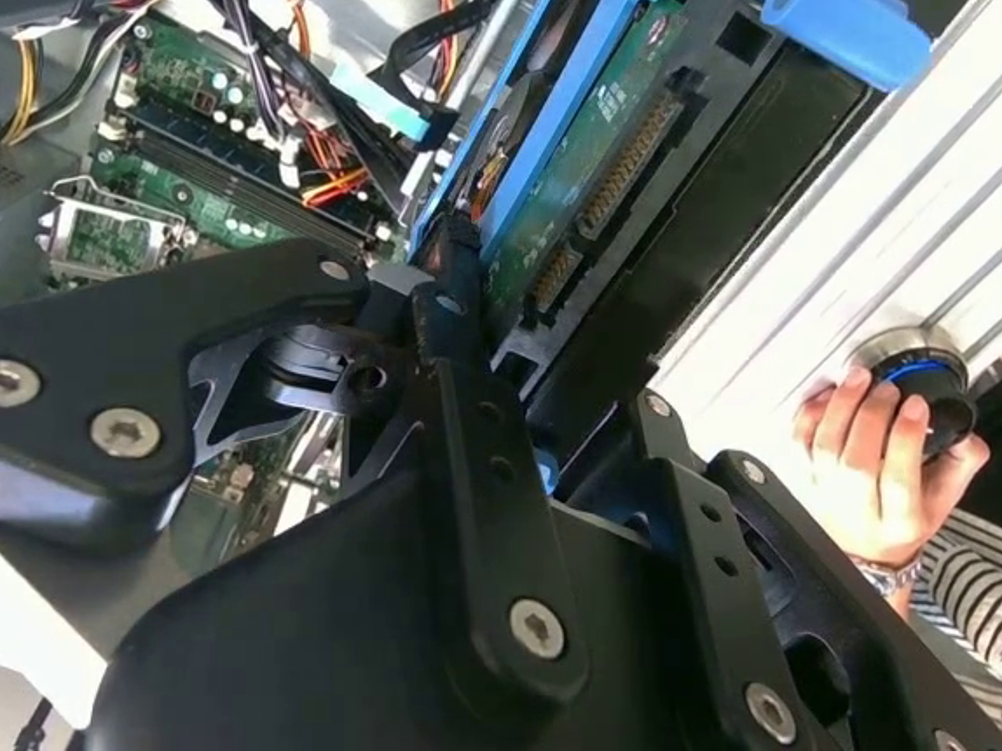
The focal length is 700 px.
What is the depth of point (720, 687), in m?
0.066
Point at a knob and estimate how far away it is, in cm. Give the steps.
Pixel: (920, 362)
Edges: (887, 332), (965, 436)
Size in the image = √((965 − 887)² + (436 − 332)²) = 130 px
True size ≈ 7.4 cm
Distance from the camera = focal length × true size / size in the image = 700 × 7.4 / 130 = 39.8 cm
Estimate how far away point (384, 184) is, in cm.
29.9
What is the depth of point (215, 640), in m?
0.056
